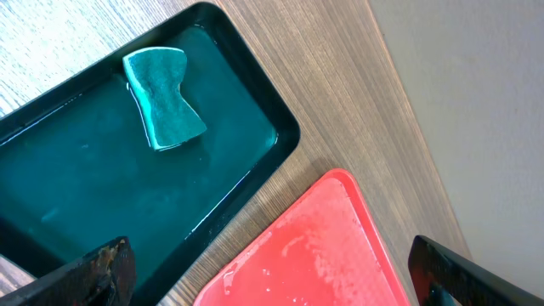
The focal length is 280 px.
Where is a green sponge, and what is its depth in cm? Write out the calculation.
Location: (166, 110)
Opposite edges: (149, 48), (178, 146)
Size in pixels = √((178 - 149)² + (146 - 48)²) = 102 px
Real size ≈ 8.9 cm
Distance = focal length × real size / size in pixels = 280 × 8.9 / 102 = 24.4 cm
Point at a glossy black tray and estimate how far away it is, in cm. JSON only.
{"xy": [85, 187], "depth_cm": 24.4}
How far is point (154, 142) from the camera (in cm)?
25.9
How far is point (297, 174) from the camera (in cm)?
38.3
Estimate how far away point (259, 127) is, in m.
0.345
